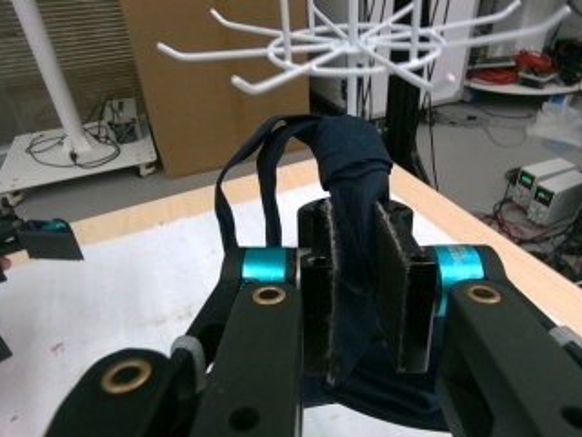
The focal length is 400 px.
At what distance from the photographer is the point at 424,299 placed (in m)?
0.075

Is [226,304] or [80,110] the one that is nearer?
[226,304]

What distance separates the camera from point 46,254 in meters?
0.281

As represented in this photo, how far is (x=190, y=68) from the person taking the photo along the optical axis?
1.662 meters

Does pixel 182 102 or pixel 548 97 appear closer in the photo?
pixel 182 102

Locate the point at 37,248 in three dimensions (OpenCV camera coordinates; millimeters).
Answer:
(-173, 21, 278)

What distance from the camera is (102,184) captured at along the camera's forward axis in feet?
6.289

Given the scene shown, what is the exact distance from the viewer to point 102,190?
1.876 m

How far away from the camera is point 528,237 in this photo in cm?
141.9

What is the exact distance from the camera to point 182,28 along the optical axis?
5.175 feet

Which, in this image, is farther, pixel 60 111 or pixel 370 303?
pixel 60 111

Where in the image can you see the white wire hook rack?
(353, 42)

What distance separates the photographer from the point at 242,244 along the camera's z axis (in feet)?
1.343

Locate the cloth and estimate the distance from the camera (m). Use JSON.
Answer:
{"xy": [353, 210], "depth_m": 0.088}

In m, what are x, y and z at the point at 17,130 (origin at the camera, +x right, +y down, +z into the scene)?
(-1.446, -0.467, 2.151)

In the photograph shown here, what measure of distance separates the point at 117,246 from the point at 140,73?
4.590 feet

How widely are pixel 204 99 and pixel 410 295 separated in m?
1.804

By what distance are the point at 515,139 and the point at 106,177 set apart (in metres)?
2.165

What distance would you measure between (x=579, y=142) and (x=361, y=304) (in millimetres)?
2520
